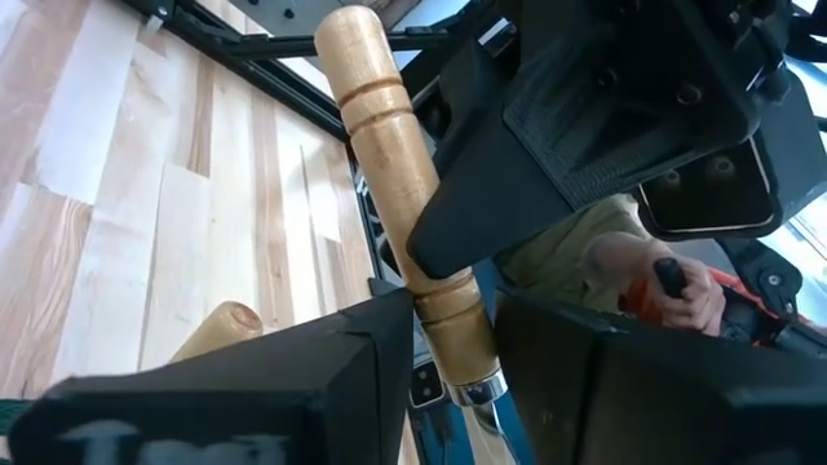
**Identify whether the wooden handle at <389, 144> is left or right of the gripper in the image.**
Left

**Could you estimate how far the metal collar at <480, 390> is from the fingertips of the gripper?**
2.1 cm

